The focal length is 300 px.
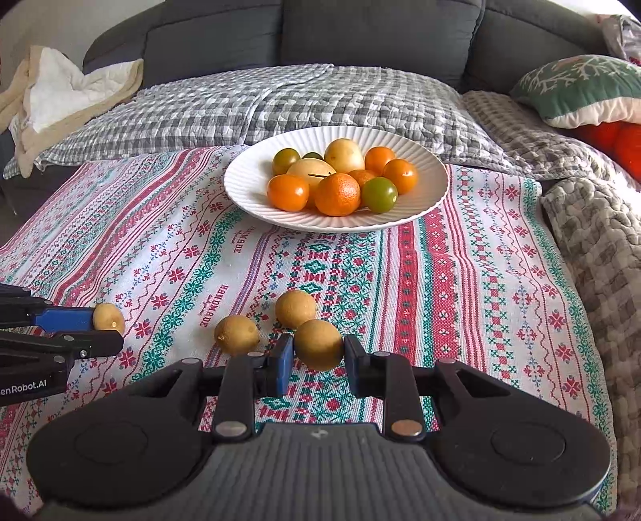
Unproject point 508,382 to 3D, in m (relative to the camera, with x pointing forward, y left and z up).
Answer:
(0.145, -0.115, -0.066)

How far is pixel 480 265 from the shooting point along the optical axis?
0.208 meters

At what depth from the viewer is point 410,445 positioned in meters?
0.051

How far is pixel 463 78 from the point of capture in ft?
2.019

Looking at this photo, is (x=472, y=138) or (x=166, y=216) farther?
(x=472, y=138)

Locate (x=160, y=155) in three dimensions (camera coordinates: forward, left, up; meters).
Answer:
(0.390, 0.243, 0.181)

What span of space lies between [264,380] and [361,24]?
2.875ft

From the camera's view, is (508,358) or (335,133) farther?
(335,133)

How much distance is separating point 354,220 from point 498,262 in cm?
12.8

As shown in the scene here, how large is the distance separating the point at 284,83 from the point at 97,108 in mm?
823

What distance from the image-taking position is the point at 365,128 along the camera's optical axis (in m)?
0.329

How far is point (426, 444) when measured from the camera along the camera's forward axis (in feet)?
0.170

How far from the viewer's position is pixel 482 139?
315 mm

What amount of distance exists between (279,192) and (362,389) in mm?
177

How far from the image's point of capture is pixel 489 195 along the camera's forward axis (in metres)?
0.278

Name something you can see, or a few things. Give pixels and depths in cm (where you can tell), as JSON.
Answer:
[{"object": "grey checked quilt", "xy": [280, 100], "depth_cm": 39.1}, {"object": "white ribbed plate", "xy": [248, 180], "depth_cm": 27.0}, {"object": "green cushion", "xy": [580, 88]}, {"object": "folded beige blanket", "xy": [60, 92]}]

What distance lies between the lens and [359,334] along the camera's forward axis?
18.4 cm

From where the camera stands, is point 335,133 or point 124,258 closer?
point 124,258
